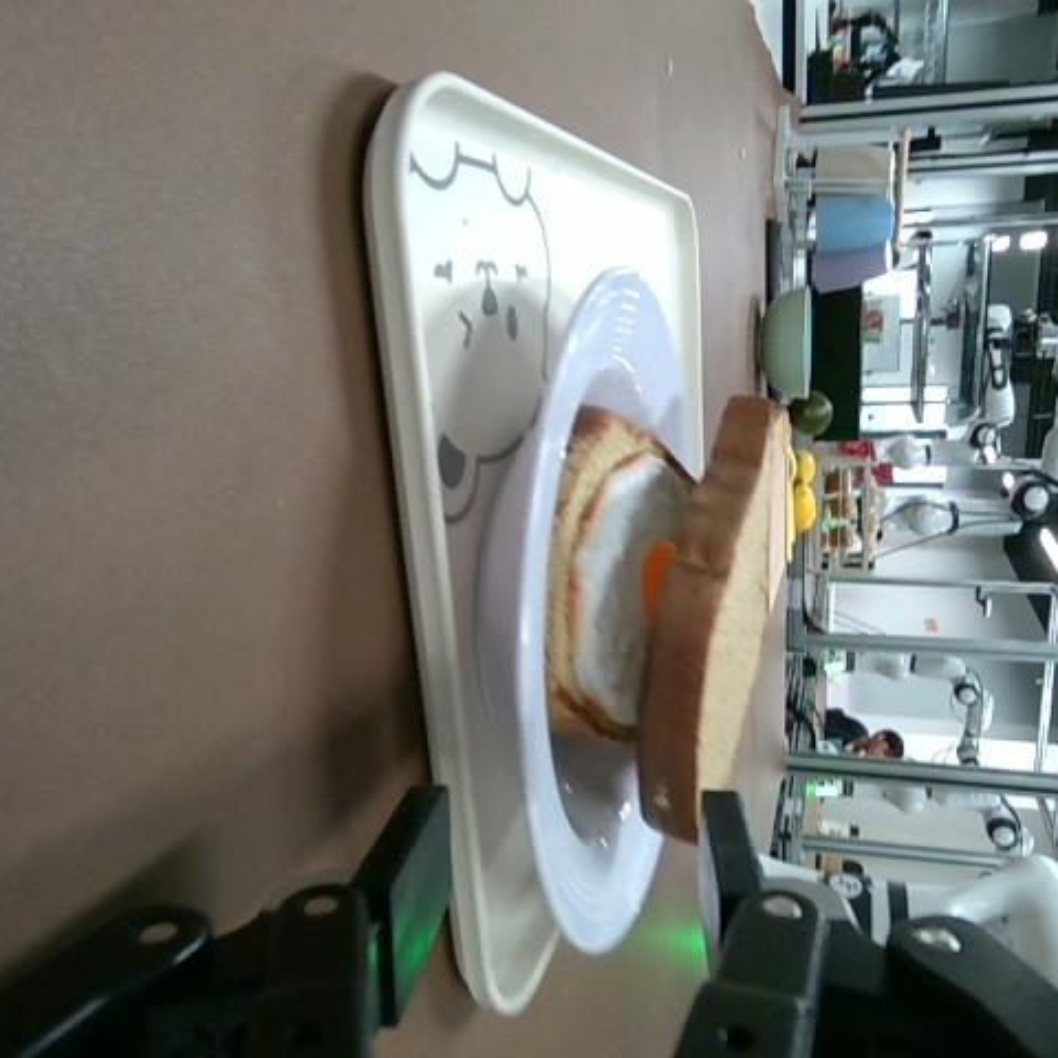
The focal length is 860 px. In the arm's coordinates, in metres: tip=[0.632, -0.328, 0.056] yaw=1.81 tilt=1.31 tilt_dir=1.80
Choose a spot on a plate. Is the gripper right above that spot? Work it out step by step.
Plate: pixel (594, 843)
Going straight down, the gripper lands at: (311, 832)
Offset right in the image: about 0.098 m
Offset up in the image: about -0.044 m
Image right, in the arm's axes = (cos(yaw), sin(yaw)) = (cos(1.81), sin(1.81)) = (-0.237, 0.972)
Image up, in the arm's axes = (-sin(yaw), cos(yaw)) = (-0.972, -0.237)
Move = offset right * image right + offset up * image up = 0.098 * (-0.237, 0.972) + (-0.044) * (-0.972, -0.237) = (0.020, 0.106) m
Goal = tip + move = (0.632, -0.328) + (0.020, 0.106) = (0.652, -0.222) m
Distance to move = sqrt(0.020^2 + 0.106^2) = 0.108 m
Lined up (within 0.02 m)? 0.108 >= 0.02, so no
